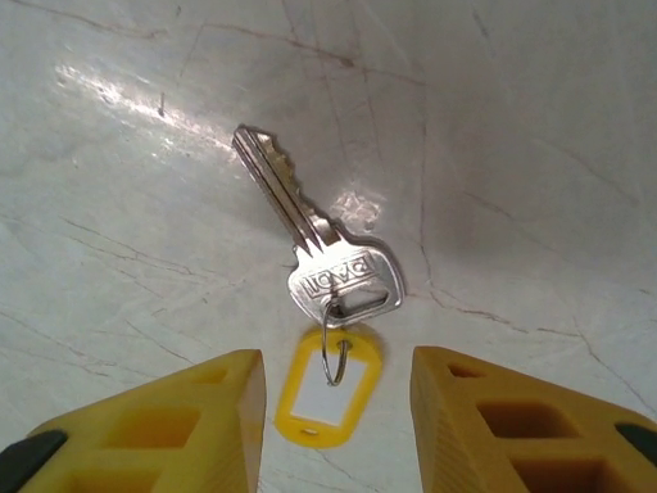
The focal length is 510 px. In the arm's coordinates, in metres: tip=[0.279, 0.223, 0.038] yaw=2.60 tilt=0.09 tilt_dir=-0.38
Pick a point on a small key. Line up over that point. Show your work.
Small key: at (347, 280)
Going straight down, the gripper lands at: (344, 291)
Error right in the image: about 0.001 m
Error up in the image: about 0.003 m
Image right, in the arm's axes = (cos(yaw), sin(yaw)) = (cos(2.60), sin(2.60)) = (-0.857, 0.516)
Image up, in the arm's axes = (-sin(yaw), cos(yaw)) = (-0.516, -0.857)
Move = error right * image right + error up * image up = 0.001 * (-0.857, 0.516) + 0.003 * (-0.516, -0.857) = (-0.002, -0.002) m
New position = tip + move = (0.279, 0.223) + (-0.002, -0.002) = (0.277, 0.221) m
Distance to move = sqrt((-0.002)^2 + (-0.002)^2) = 0.003 m
Already lined up (within 0.02 m)? 0.003 < 0.02, so yes
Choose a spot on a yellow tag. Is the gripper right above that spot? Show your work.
Yellow tag: at (317, 415)
Going straight down, the gripper lands at: (344, 291)
Error right in the image: about -0.007 m
Error up in the image: about -0.046 m
Image right, in the arm's axes = (cos(yaw), sin(yaw)) = (cos(2.60), sin(2.60)) = (-0.857, 0.516)
Image up, in the arm's axes = (-sin(yaw), cos(yaw)) = (-0.516, -0.857)
Move = error right * image right + error up * image up = -0.007 * (-0.857, 0.516) + (-0.046) * (-0.516, -0.857) = (0.030, 0.036) m
New position = tip + move = (0.279, 0.223) + (0.030, 0.036) = (0.309, 0.259) m
Distance to move = sqrt(0.030^2 + 0.036^2) = 0.047 m
Lined up (within 0.02 m)? 0.047 >= 0.02, so no
